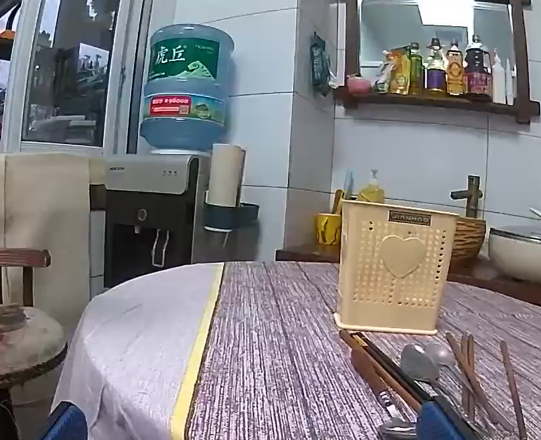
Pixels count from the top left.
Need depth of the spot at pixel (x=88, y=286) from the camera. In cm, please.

113.2 cm

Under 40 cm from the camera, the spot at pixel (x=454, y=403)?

yep

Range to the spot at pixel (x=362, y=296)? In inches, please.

18.5 in

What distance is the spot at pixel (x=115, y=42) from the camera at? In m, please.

1.189 m

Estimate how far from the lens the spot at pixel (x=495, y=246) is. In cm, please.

96.3 cm

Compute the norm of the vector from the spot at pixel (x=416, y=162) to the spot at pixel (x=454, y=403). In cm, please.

124.2 cm

